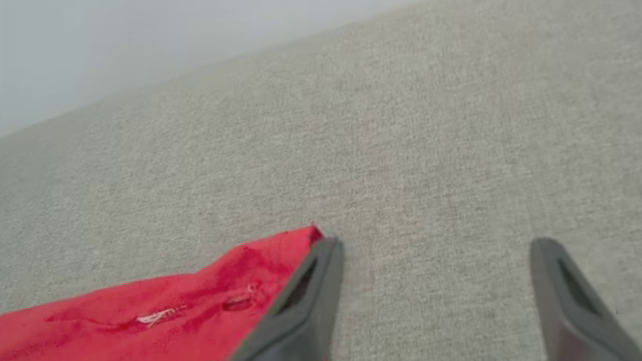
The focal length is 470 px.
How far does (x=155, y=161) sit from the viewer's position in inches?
12.67

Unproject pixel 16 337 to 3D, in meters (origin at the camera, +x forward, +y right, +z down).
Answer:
(0.250, -0.143, 0.076)

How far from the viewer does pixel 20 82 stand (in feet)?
2.18

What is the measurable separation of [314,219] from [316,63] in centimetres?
15.1

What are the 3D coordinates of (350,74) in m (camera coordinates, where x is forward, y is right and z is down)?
(0.307, 0.019, -0.067)

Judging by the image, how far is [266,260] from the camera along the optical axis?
8.06 inches

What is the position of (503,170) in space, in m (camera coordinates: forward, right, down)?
(0.197, 0.080, -0.005)

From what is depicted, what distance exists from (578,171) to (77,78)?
621 mm

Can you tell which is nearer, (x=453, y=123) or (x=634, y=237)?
(x=634, y=237)

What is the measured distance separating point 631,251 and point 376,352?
0.10 m

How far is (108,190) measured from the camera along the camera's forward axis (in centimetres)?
32.1

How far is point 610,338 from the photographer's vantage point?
6.5 centimetres

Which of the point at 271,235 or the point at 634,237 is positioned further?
the point at 271,235

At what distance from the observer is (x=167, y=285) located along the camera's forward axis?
22.7 cm

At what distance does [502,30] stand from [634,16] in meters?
0.07

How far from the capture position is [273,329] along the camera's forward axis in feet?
0.27

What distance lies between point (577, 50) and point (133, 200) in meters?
0.26

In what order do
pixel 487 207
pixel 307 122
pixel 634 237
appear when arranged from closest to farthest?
pixel 634 237 → pixel 487 207 → pixel 307 122

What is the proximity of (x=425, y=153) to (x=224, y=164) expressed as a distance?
0.398 ft

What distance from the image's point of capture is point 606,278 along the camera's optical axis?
0.480 feet

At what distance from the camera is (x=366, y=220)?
8.30 inches

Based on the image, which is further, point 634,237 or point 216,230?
point 216,230

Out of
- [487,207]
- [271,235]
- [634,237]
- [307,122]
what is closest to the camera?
[634,237]
